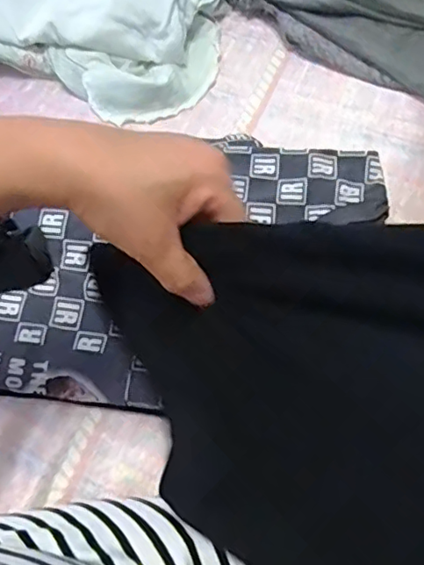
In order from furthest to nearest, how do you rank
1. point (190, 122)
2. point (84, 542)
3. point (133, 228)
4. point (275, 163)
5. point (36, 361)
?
point (190, 122), point (275, 163), point (36, 361), point (84, 542), point (133, 228)

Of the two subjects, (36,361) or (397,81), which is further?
(397,81)

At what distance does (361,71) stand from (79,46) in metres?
0.329

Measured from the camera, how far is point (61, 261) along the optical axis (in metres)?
0.536

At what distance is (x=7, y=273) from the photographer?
31.7 centimetres

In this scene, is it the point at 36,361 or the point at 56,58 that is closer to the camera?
the point at 36,361

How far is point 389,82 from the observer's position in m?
0.650

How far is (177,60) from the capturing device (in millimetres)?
665

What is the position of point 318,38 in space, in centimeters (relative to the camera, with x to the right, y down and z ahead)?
(12.6, -28.9, 66.1)

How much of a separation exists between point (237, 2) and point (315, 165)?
0.942 feet

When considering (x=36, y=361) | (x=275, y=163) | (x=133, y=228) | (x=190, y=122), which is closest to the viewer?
(x=133, y=228)

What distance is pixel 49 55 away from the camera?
0.646 m

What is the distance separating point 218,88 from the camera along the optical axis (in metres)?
0.659

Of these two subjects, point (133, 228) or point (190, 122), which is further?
point (190, 122)

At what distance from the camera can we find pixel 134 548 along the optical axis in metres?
0.417

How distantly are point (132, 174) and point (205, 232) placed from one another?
0.052 metres

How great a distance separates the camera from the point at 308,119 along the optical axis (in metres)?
0.643

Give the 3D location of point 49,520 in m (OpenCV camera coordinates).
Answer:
(-0.122, 0.178, 0.445)

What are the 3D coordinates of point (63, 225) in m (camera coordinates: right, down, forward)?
(-0.141, -0.055, 0.538)

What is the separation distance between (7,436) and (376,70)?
1.806 ft

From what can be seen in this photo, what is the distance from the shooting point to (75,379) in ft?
1.665

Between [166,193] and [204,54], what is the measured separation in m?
0.450

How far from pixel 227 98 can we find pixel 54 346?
0.344 metres
